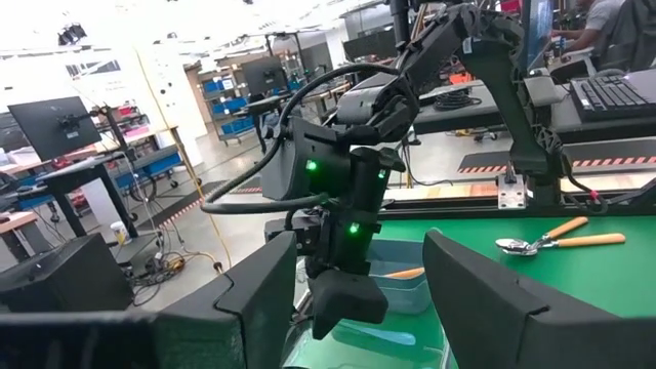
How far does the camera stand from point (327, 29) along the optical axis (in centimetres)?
557.3

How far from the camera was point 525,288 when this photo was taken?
6.7 cm

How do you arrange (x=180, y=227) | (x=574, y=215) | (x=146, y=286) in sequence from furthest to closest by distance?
1. (x=180, y=227)
2. (x=146, y=286)
3. (x=574, y=215)

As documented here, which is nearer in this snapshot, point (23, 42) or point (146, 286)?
point (146, 286)

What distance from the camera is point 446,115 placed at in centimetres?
104.5

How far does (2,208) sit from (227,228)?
166.0cm

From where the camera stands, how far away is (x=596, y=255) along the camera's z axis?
511 mm

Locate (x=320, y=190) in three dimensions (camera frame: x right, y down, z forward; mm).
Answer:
(-10, 2, 308)

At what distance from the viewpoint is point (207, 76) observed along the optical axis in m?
5.80

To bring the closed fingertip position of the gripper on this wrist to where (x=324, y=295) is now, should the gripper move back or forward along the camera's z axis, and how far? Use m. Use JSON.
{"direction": "forward", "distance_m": 0.165}

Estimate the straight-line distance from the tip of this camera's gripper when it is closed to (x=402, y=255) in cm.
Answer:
51.8

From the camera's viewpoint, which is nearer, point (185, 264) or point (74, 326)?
point (74, 326)

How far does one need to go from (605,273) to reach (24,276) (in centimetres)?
266.4

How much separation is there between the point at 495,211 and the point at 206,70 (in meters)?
6.01

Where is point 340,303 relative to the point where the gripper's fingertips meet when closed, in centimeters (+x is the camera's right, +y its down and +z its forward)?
(-0.2, 7.7, 16.5)

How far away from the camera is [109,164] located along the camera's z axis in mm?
3397

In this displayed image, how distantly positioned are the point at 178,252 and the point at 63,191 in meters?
1.04

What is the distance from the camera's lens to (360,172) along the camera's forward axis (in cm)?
32.9

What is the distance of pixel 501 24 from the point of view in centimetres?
42.2

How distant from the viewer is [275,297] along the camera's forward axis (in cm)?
7.6

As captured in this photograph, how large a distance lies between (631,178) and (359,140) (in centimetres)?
67.5

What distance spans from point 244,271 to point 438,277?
0.05m

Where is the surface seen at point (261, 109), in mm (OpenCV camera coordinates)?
(-983, -1119, 4728)

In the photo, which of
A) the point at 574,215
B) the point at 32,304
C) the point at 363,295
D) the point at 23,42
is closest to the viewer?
the point at 363,295

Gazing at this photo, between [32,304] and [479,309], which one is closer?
[479,309]

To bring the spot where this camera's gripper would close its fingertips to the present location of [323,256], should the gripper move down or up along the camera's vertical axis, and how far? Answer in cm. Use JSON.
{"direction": "down", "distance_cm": 5.0}

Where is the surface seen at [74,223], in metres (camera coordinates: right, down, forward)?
(-2.139, 0.302, 2.738)
